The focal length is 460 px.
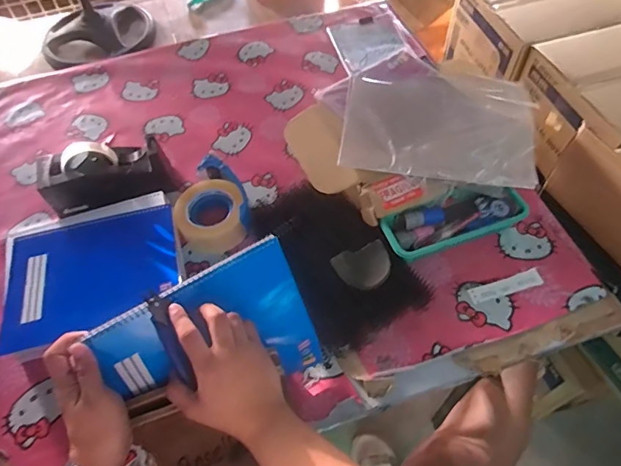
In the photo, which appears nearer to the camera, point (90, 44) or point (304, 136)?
point (304, 136)

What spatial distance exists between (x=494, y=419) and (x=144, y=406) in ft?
1.82

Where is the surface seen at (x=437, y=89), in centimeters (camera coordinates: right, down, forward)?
(21.8, -24.6, 78.0)

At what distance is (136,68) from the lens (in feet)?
3.33

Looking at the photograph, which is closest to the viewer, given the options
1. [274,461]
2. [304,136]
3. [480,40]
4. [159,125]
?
[274,461]

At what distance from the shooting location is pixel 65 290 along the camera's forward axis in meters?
0.66

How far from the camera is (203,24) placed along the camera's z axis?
1.68m

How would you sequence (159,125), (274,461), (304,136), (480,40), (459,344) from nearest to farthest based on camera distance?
(274,461)
(459,344)
(304,136)
(159,125)
(480,40)

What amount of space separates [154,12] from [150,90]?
0.95 meters

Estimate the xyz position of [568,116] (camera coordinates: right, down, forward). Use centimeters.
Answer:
(58.4, -26.3, 103.2)

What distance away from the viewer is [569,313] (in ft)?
2.16

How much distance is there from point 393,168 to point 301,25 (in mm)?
539

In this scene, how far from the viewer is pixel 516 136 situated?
738mm

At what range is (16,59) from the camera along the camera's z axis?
1.58m

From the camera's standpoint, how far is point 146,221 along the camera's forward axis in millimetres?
710

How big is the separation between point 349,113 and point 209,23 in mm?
1172

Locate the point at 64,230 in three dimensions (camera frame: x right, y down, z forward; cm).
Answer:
(-38.8, -0.5, 71.9)

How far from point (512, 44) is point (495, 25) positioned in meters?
0.08

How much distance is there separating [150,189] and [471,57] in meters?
0.97

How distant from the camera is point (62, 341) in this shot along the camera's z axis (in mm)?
454

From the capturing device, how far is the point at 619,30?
3.519ft

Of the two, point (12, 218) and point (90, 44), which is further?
point (90, 44)

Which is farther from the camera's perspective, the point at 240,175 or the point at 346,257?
the point at 240,175
